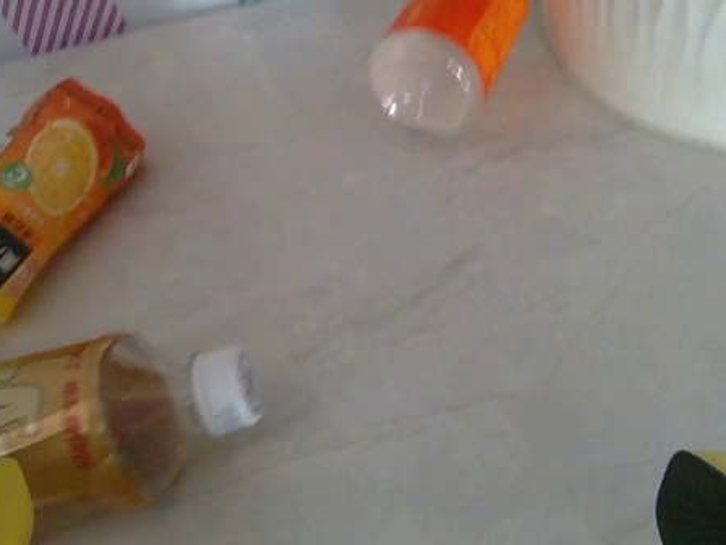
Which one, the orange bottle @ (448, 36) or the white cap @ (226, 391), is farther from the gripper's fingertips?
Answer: The orange bottle
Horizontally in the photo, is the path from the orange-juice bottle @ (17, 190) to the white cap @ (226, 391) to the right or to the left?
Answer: Right
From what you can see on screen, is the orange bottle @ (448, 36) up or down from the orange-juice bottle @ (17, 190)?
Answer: Up
